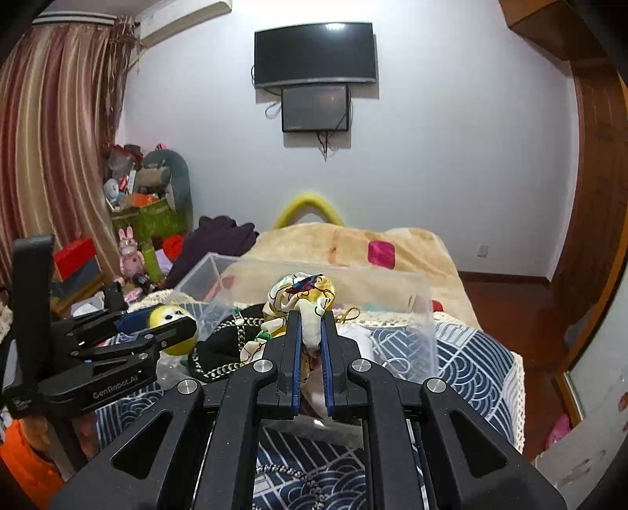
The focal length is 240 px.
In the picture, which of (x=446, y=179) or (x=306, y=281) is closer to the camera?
(x=306, y=281)

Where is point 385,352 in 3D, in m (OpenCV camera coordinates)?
(0.083, 0.096, 0.234)

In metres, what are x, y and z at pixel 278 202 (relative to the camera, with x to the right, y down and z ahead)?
(-0.185, -0.392, 1.585)

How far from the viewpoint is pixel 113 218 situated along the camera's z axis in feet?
4.246

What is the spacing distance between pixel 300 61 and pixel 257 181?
2.781ft

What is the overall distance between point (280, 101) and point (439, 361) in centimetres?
155.0

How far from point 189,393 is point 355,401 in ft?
0.169

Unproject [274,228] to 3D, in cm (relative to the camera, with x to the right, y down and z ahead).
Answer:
(-22.3, -22.8, 167.3)

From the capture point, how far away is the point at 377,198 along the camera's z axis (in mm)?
1450

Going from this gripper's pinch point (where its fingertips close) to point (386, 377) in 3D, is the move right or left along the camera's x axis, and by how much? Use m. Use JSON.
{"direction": "right", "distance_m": 0.025}

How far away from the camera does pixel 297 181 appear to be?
4.904 feet

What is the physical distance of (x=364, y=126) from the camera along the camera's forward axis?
125.4cm

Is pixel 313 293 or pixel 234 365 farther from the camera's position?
pixel 234 365

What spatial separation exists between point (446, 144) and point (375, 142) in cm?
46.4

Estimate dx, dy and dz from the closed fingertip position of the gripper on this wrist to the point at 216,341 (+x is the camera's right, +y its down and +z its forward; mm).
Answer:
(-75, 30, 54)

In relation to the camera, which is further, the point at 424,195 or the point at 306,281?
the point at 424,195

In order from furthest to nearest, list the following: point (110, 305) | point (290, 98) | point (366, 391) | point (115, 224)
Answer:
1. point (115, 224)
2. point (290, 98)
3. point (110, 305)
4. point (366, 391)

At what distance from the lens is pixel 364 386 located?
71 millimetres

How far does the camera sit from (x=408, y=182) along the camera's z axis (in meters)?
1.358

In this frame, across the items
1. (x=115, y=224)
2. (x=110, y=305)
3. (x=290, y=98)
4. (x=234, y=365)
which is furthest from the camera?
(x=115, y=224)

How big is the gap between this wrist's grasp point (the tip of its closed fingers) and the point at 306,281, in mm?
27

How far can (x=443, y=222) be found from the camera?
1424 mm

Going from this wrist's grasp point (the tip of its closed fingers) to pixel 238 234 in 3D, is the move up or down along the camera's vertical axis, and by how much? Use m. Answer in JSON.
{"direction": "up", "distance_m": 0.138}

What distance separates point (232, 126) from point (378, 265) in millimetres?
1334

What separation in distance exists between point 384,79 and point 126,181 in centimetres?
188.1

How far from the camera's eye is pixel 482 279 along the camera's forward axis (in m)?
1.521

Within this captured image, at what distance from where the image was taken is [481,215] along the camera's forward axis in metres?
1.330
